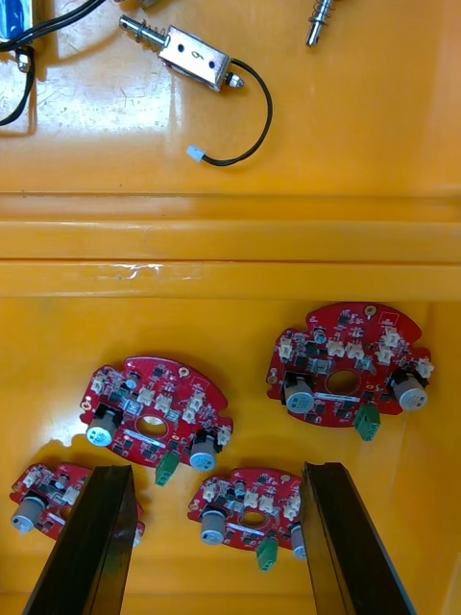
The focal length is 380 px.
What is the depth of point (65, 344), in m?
0.23
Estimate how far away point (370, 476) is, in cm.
25.9
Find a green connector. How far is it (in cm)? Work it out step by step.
Location: (367, 421)
Edge pixels: (361, 435), (374, 406)
Span in pixels = sqrt((374 - 361)^2 + (435 - 406)^2) = 32 px
Actual span: about 2.0 cm
Depth = focal length * actual span / span in pixels = 380 * 2.0 / 32 = 23.8 cm
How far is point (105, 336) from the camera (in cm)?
22.3
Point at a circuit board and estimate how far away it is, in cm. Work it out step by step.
Location: (343, 357)
Edge pixels: (269, 383), (412, 347)
Span in pixels = sqrt((412 - 269)^2 + (383 - 347)^2) = 147 px
Actual span: about 8.4 cm
Depth = focal length * actual span / span in pixels = 380 * 8.4 / 147 = 21.7 cm
